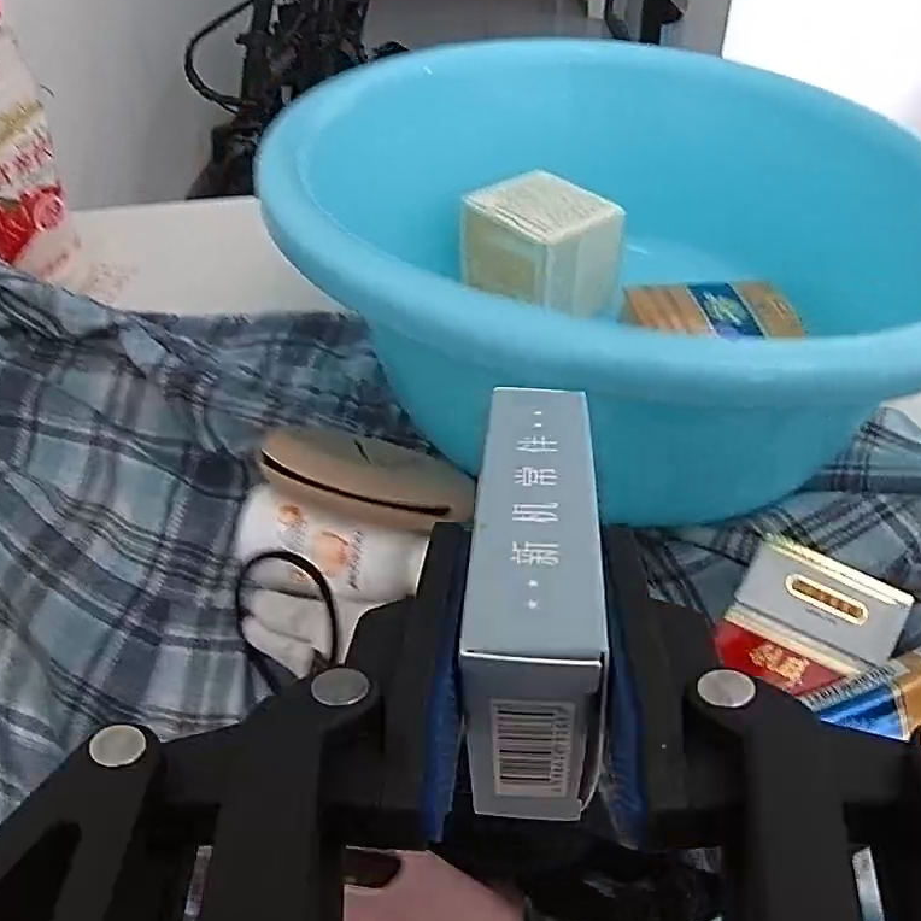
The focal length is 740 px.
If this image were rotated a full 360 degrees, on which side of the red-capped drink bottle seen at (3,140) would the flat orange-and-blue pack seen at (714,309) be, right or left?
right

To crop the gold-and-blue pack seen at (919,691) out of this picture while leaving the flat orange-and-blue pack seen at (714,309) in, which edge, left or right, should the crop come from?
right

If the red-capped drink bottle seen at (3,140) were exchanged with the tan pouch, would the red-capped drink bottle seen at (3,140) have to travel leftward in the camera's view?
no

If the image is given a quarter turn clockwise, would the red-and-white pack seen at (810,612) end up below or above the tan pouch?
below

